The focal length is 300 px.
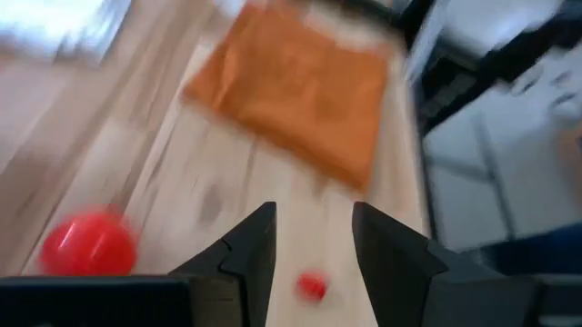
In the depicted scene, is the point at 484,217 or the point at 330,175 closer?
the point at 330,175

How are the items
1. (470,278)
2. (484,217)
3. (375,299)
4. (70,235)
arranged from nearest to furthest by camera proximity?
(470,278)
(375,299)
(70,235)
(484,217)

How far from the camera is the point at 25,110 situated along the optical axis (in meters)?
0.239

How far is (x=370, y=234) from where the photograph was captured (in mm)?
87

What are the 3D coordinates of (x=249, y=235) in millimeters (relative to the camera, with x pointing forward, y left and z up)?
(77, 11, -18)

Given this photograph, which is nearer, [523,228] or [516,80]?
[516,80]

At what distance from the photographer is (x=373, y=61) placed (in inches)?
17.82

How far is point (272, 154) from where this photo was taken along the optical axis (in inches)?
12.30

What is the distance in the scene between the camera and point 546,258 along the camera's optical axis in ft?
1.163

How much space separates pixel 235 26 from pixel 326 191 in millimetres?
243

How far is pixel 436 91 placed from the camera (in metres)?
0.646

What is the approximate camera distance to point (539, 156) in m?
2.363

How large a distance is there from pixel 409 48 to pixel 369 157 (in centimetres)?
30.2

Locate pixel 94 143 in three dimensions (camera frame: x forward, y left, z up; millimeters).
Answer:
(249, 169, 20)

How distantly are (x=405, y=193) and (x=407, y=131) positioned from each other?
106mm

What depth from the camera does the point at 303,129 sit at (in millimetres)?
325

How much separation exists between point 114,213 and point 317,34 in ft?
1.185

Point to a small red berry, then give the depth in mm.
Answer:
(312, 287), 252 mm

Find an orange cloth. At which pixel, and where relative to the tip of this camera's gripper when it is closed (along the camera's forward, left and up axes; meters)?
(301, 92), offset (0.258, 0.000, 0.111)
